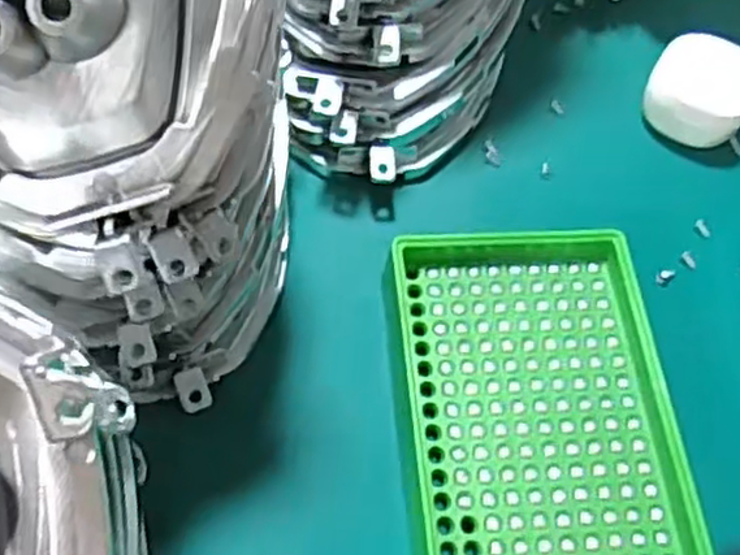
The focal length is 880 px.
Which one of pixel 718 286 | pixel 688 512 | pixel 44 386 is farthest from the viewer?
pixel 718 286

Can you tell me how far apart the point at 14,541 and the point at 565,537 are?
17.7 cm

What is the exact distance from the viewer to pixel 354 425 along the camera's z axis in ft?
1.040

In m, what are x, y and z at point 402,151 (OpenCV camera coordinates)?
(0.013, -0.052, 0.363)

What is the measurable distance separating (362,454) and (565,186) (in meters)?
0.151

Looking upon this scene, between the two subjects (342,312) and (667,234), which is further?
(667,234)

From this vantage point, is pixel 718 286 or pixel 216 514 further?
pixel 718 286

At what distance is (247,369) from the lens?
321mm

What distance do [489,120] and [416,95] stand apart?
53 millimetres

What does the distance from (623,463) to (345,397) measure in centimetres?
9.9

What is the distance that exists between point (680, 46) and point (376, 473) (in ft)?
0.759

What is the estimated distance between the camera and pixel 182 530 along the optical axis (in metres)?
0.290

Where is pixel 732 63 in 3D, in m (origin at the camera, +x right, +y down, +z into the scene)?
(0.157, -0.093, 0.384)

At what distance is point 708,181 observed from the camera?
39.2 cm

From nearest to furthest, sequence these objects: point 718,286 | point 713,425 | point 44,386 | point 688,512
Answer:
point 44,386, point 688,512, point 713,425, point 718,286

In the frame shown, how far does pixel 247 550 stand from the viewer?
294mm

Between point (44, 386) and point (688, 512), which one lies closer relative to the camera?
point (44, 386)

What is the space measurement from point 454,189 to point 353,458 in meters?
0.127

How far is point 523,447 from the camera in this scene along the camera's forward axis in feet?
1.002

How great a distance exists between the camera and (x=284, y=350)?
0.328 metres

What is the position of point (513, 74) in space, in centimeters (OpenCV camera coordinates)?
(6.6, -9.4, 40.8)

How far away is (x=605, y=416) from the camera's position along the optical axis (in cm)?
31.3

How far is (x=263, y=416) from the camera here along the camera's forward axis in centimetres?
31.4
